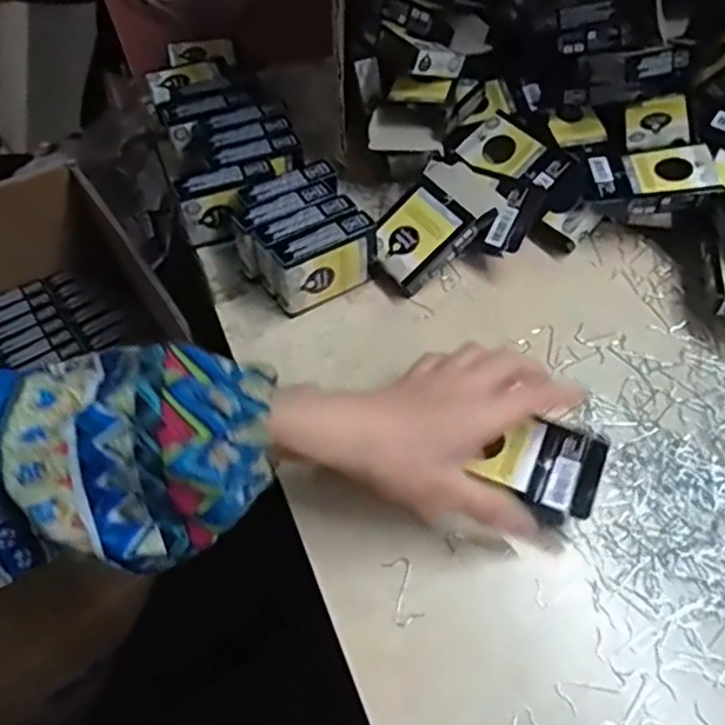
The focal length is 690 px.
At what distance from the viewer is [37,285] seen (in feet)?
2.354

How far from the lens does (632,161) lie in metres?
0.516

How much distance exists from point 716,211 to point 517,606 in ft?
1.028

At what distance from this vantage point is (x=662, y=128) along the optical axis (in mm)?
531

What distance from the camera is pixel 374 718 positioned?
0.354 m

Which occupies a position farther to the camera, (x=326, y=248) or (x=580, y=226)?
(x=580, y=226)

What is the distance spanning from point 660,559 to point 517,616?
0.297ft

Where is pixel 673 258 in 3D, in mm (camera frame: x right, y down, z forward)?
(240, -81, 526)

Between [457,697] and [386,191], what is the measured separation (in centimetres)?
38.3

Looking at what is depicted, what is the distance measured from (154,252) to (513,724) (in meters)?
0.698

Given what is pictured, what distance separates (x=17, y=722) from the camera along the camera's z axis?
1.991 feet

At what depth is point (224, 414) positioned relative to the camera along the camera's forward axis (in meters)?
0.330

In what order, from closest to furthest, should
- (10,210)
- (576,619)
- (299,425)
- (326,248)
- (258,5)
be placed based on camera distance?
1. (299,425)
2. (576,619)
3. (326,248)
4. (10,210)
5. (258,5)

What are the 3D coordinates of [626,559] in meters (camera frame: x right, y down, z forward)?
(0.150, 0.112, 0.398)

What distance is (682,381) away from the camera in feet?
1.523

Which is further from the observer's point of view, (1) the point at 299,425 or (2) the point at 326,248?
(2) the point at 326,248

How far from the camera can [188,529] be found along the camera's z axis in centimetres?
33.7

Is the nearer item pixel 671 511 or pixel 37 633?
pixel 671 511

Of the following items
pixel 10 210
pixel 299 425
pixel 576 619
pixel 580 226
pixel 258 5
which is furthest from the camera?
pixel 258 5

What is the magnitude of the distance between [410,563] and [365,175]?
1.066 feet

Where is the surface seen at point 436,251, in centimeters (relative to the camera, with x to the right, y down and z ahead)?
(5.3, -8.0, 48.9)

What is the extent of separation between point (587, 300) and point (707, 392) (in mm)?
102

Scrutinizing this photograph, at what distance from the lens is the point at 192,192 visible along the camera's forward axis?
1.624 ft
